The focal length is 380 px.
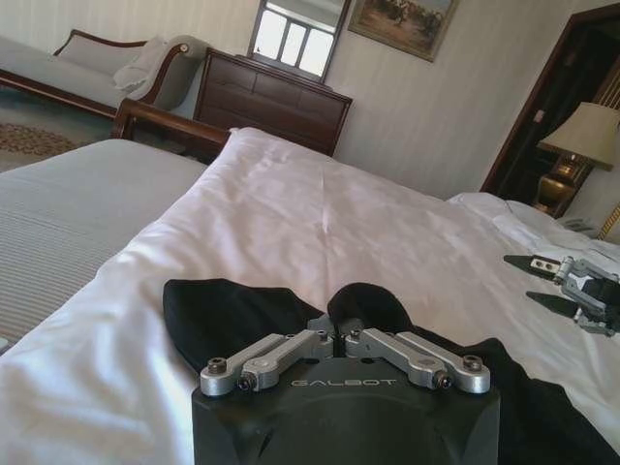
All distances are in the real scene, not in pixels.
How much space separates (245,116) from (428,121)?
5.472ft

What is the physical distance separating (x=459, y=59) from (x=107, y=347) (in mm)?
3681

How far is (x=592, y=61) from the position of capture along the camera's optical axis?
9.907 feet

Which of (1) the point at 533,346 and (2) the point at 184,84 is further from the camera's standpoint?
(2) the point at 184,84

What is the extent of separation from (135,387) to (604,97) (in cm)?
324.1

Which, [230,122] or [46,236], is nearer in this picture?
[46,236]

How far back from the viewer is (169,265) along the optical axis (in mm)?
487

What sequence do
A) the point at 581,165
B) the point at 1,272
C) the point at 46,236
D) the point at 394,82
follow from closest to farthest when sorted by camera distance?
the point at 1,272 → the point at 46,236 → the point at 581,165 → the point at 394,82

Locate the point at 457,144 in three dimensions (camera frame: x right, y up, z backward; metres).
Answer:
(1.370, 0.872, -3.565)

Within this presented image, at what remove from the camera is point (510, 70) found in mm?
3328

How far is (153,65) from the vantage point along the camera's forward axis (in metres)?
2.639

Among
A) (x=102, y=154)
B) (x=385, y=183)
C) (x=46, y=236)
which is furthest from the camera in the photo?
(x=385, y=183)

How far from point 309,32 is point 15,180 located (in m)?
2.815

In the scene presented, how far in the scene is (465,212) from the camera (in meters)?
1.576

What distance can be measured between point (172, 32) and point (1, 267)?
123.94 inches

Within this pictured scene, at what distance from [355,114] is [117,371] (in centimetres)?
340.6

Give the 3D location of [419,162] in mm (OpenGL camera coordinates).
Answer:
(1030, 718, -3623)

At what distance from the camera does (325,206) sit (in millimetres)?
927

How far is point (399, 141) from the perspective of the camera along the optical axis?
3551 millimetres

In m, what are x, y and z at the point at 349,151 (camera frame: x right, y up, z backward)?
(0.353, 0.808, -3.578)

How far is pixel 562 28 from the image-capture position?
3206 millimetres

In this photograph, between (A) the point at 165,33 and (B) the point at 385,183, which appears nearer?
(B) the point at 385,183

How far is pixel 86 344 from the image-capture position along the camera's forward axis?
34.1 cm
